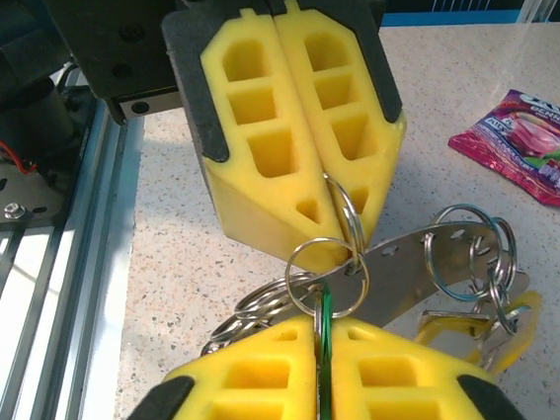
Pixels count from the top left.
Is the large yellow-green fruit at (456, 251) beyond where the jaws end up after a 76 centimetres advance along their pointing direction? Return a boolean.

I can't tell, because I don't see any large yellow-green fruit.

Locate the snack packet with one point.

(535, 143)

